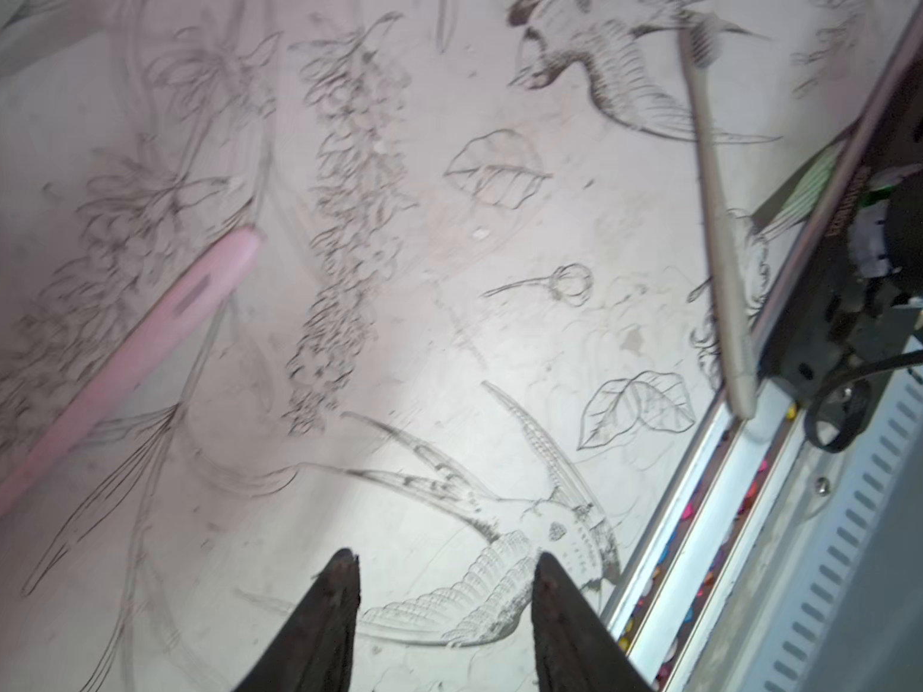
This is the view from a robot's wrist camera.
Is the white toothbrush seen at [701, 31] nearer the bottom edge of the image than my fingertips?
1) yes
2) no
2

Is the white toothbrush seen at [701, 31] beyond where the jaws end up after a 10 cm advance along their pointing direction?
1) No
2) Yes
2

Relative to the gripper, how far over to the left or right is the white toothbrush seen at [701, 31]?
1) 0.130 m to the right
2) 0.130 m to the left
1

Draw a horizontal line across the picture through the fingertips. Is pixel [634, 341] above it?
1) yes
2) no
1

